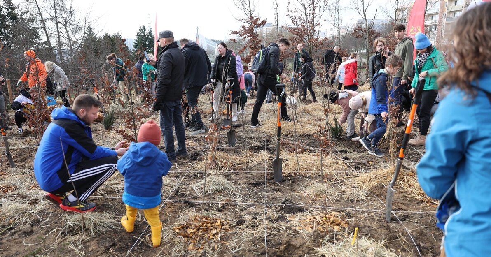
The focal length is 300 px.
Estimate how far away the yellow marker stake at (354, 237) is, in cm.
227.5
